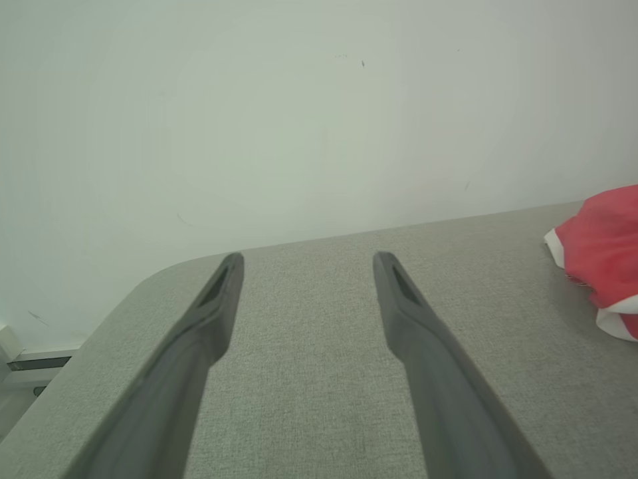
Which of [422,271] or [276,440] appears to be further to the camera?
[422,271]

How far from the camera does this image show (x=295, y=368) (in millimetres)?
273

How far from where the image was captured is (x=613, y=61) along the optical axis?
575 millimetres

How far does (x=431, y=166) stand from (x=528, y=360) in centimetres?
46.1

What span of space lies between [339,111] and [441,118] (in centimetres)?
18.6

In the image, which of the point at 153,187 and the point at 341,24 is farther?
the point at 153,187

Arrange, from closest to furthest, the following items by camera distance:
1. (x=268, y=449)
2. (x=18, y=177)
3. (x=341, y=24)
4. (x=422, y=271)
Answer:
1. (x=268, y=449)
2. (x=422, y=271)
3. (x=341, y=24)
4. (x=18, y=177)

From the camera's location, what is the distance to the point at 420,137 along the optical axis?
2.026 ft

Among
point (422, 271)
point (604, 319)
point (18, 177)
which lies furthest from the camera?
point (18, 177)

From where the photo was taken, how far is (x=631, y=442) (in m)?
0.189

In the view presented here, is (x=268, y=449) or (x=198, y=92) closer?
(x=268, y=449)

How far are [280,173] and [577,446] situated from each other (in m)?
0.568

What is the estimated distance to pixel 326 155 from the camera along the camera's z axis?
628 mm

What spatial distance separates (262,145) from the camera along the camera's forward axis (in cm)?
62.0

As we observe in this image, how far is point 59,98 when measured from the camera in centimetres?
58.5

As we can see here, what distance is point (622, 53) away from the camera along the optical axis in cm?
57.0

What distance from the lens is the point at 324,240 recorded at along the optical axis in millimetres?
500

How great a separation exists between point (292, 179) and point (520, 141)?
434 millimetres

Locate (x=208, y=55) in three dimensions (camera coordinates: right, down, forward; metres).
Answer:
(-0.193, -0.321, 0.563)

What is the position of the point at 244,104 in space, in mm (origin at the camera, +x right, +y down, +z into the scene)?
(-137, -246, 593)

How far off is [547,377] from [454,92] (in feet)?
1.679

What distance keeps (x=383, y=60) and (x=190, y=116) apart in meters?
0.360

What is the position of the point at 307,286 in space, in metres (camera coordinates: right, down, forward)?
(-0.015, 0.056, 0.381)
